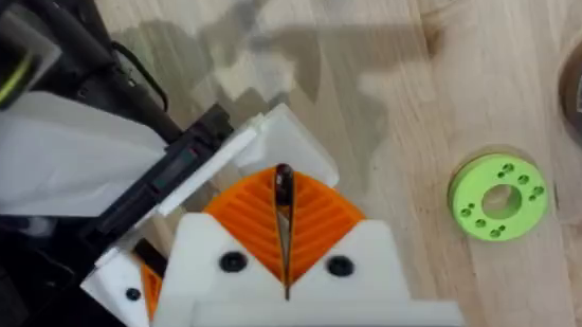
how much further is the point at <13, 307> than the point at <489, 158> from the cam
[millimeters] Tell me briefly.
1041 millimetres more distance.

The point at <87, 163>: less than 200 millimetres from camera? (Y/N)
Y

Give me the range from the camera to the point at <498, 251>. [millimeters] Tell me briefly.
Roughly 420 millimetres from the viewpoint.

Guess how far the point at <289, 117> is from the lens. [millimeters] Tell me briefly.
The camera is 207 millimetres from the point at <289, 117>.

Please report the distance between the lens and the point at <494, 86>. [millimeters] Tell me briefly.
Depth: 371 millimetres.

